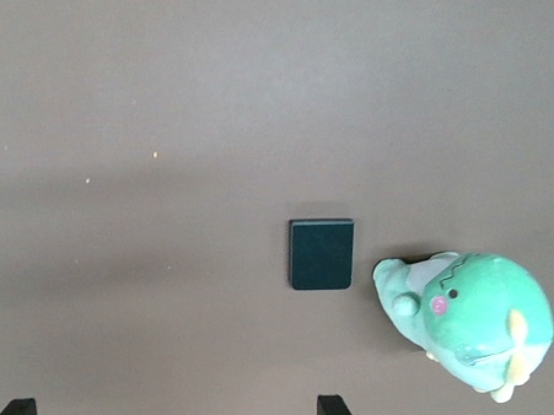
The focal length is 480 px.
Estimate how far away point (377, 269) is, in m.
0.553
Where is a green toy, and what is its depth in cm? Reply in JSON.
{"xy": [472, 310], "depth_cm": 40.2}
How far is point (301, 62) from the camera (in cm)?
50.8
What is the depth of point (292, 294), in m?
0.573
